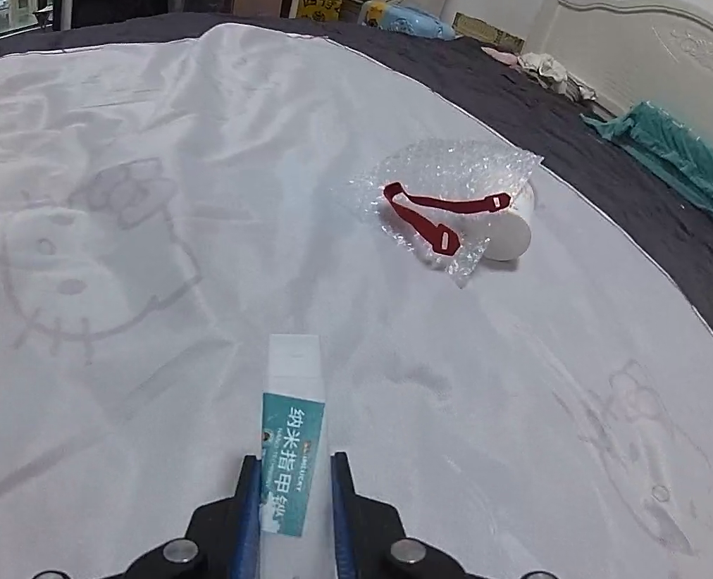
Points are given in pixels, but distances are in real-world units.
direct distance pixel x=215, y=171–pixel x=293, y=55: 47.4 cm
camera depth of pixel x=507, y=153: 34.8 cm
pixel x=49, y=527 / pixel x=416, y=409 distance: 17.8 cm
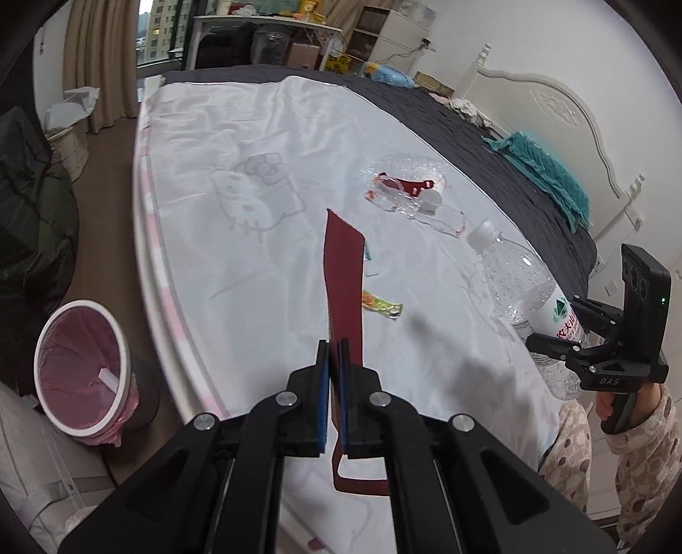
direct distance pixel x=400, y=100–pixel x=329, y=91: 45.2 cm
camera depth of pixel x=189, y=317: 18.3 cm
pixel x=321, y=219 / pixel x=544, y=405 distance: 44.6 cm
